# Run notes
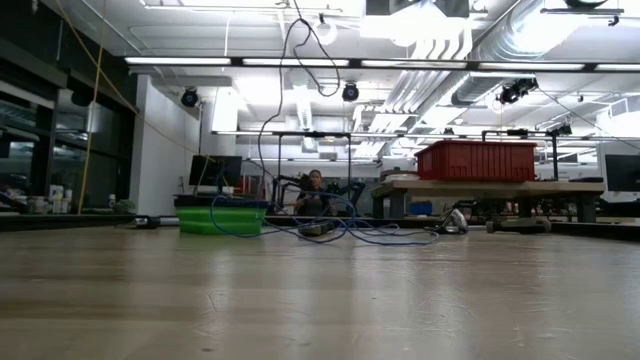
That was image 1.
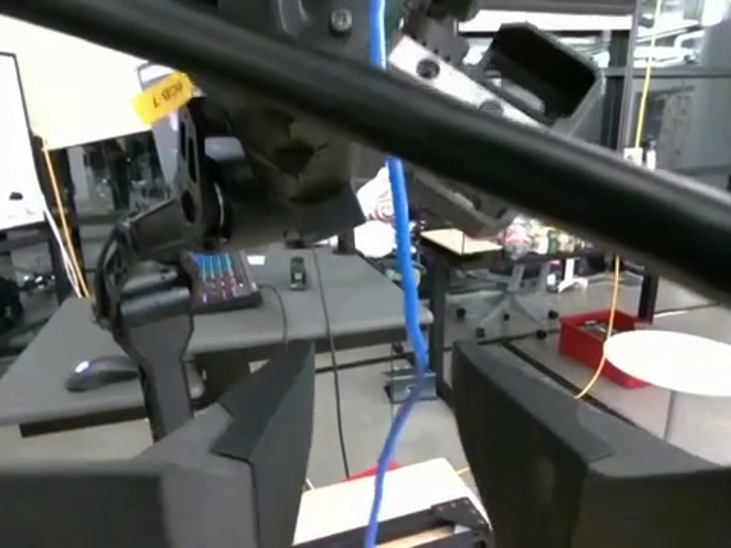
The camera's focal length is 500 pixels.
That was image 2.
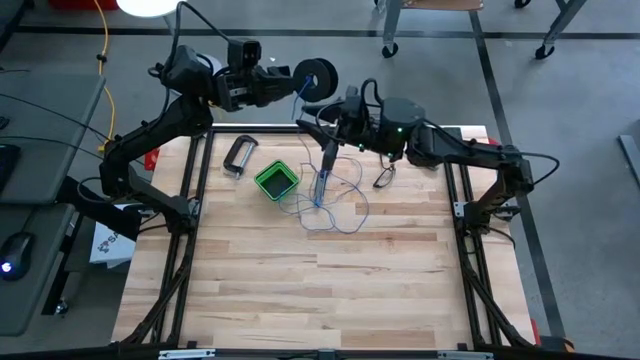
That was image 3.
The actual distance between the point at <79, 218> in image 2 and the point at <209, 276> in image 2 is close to 2.44 metres.
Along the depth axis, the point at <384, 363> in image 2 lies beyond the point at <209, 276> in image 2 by 1.90 metres.
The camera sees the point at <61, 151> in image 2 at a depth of 2.91 metres.
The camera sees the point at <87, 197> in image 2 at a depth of 3.04 metres.
